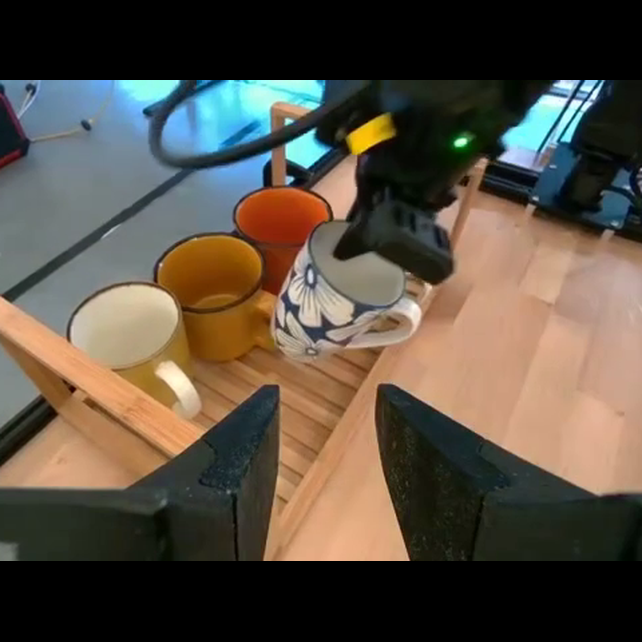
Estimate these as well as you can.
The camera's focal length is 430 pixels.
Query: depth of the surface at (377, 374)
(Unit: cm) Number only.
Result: 46.1
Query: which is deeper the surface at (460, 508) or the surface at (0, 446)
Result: surface at (0, 446)
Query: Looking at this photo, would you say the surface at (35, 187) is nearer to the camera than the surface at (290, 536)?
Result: no
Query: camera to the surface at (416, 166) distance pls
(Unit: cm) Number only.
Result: 27.3
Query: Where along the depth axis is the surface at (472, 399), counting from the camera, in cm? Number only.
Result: 46.4
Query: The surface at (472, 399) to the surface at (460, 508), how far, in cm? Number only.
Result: 42.5
